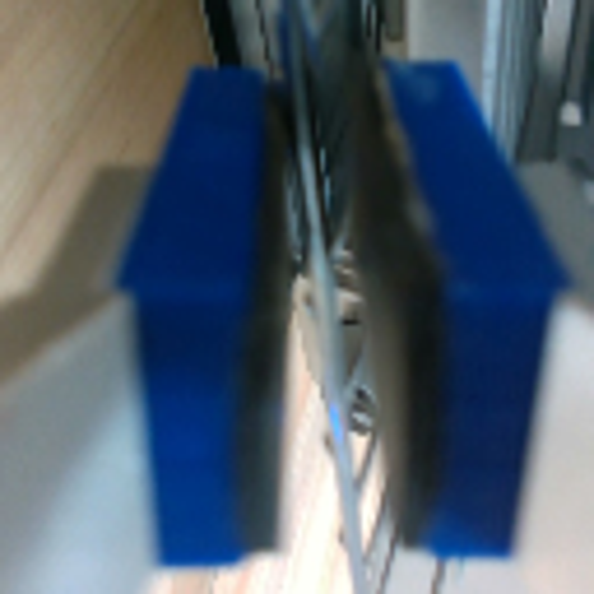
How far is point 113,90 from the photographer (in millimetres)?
159

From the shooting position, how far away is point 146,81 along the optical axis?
0.557 ft

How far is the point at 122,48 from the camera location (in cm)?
16.1

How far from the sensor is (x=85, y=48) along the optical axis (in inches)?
5.93

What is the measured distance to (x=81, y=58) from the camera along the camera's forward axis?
0.15m
